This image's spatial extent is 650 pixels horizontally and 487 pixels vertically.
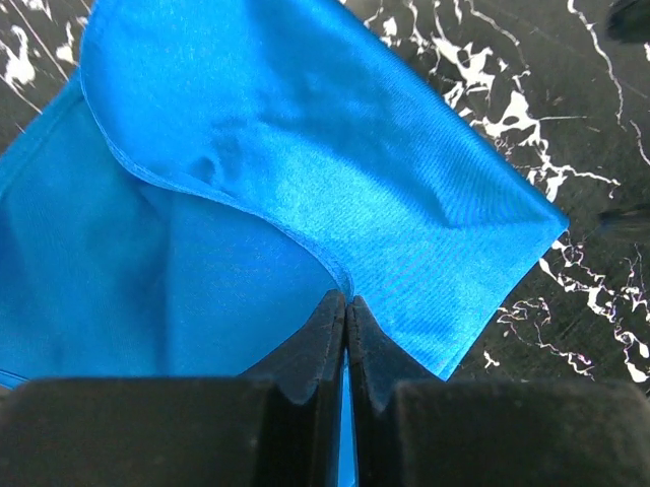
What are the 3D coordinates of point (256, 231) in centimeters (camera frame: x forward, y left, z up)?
(21.3, 3.2, 0.6)

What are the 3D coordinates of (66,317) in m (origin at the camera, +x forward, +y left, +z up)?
(0.206, 0.118, -0.034)

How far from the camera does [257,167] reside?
207 mm

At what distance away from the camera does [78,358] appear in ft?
0.701

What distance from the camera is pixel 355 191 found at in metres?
0.219

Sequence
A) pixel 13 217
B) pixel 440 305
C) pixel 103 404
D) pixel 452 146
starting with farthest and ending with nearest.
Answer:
pixel 440 305 → pixel 452 146 → pixel 13 217 → pixel 103 404

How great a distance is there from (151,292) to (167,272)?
12 mm

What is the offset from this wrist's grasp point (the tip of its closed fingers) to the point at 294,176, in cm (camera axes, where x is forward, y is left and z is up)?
(6.2, 2.1, 5.1)

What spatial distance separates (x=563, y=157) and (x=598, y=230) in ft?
0.187

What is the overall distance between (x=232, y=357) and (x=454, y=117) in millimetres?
162

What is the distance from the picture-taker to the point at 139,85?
0.187 metres

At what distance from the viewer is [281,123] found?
0.204 metres

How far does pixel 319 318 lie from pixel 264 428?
0.264 ft

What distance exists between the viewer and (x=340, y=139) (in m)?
0.209

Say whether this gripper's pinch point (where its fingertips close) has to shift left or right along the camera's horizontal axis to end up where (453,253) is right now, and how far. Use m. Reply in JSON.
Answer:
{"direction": "right", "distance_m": 0.064}

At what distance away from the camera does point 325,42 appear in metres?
0.189

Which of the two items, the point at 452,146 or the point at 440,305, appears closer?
the point at 452,146

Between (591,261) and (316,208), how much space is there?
0.602 feet

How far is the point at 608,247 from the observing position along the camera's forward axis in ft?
0.879

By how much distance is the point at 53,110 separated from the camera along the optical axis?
0.183m

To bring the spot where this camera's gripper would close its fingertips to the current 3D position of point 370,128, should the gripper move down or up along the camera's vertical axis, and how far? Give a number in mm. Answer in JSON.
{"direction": "up", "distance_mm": 74}

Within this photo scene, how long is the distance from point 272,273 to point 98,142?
0.094 meters

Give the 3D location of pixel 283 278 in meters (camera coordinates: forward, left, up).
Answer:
(0.218, 0.020, -0.017)

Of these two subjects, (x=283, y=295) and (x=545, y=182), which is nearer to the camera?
(x=283, y=295)

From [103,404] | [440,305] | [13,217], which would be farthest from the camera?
[440,305]

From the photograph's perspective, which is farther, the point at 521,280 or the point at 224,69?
the point at 521,280

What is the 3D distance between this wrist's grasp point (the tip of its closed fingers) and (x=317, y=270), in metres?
0.074
